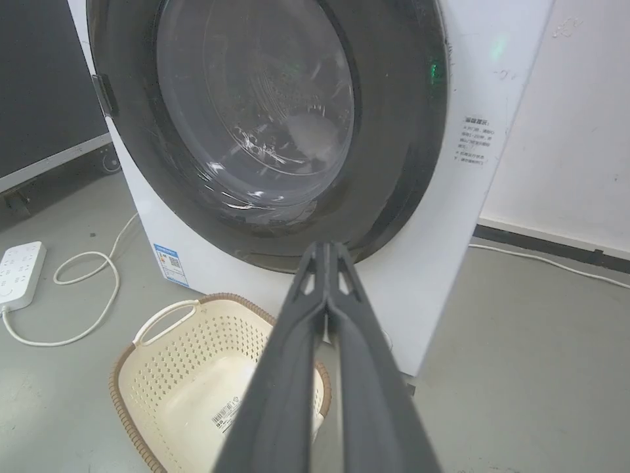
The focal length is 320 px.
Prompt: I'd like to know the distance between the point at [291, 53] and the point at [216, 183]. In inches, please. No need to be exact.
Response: Approximately 9 in.

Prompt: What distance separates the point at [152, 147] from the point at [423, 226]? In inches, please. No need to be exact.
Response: Roughly 17 in in a straight line.

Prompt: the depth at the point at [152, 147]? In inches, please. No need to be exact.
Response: That's 20 in.

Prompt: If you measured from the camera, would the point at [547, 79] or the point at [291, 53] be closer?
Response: The point at [291, 53].

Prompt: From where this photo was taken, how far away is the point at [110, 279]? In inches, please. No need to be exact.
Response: I'd say 33 in.

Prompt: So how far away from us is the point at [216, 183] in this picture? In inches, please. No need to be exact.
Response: 20 in from the camera.

